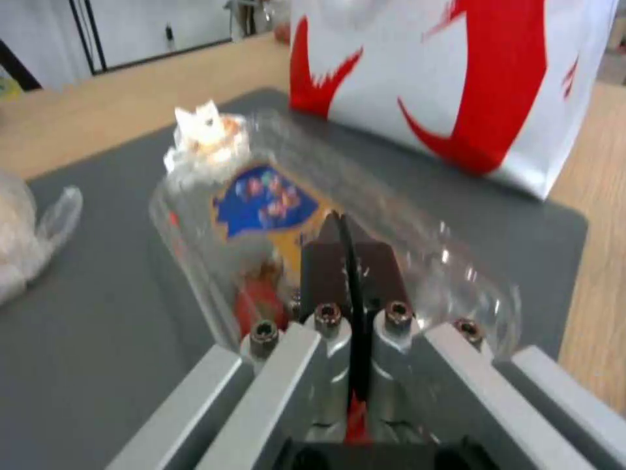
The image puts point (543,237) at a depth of 9.5 inches.
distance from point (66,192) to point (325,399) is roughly 11.4 inches
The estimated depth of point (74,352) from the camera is 6.8 inches.
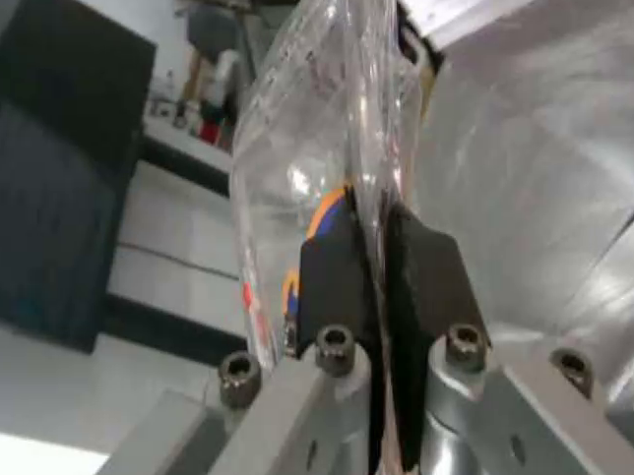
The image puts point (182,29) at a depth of 99.8 inches.
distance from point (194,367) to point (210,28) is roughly 68.7 inches
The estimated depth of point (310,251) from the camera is 4.6 inches.
